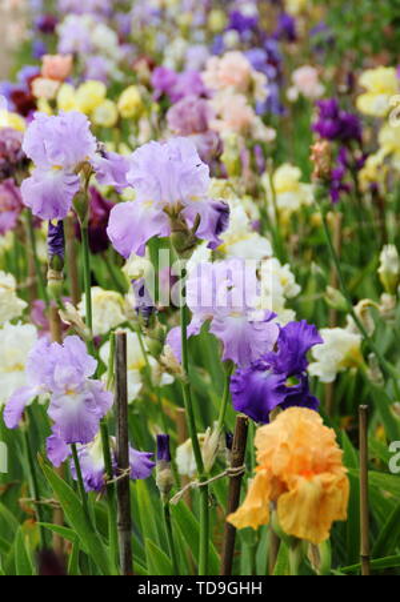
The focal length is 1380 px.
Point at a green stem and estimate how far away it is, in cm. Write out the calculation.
Pixel: (194, 445)
Opposite edges: (183, 299), (207, 573)
Span in pixels = √((207 - 183)² + (573 - 299)²) = 275 px
Real span ≈ 29.4 cm
Distance from the camera = focal length × real span / span in pixels = 1380 × 29.4 / 275 = 147.5 cm
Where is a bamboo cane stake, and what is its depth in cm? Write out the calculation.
Pixel: (123, 457)
Opposite edges: (120, 332), (126, 574)
Span in pixels = √((126 - 120)² + (574 - 332)²) = 242 px
Real span ≈ 26.6 cm
Distance from the camera = focal length × real span / span in pixels = 1380 × 26.6 / 242 = 151.7 cm
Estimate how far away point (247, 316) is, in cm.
150.7
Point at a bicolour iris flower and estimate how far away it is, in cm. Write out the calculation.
Pixel: (166, 197)
Opposite edges: (114, 245), (204, 164)
Span in pixels = √((204 - 114)² + (245 - 164)²) = 121 px
Real span ≈ 13.1 cm
Distance from the camera = focal length × real span / span in pixels = 1380 × 13.1 / 121 = 149.4 cm
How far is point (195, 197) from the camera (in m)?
1.485
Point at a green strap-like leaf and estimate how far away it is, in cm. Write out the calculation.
Pixel: (79, 521)
Opposite edges: (43, 462), (111, 574)
Span in pixels = √((111 - 43)² + (574 - 462)²) = 131 px
Real span ≈ 14.9 cm
Distance from the camera = focal length × real span / span in pixels = 1380 × 14.9 / 131 = 157.0 cm
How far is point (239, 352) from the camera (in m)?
1.488
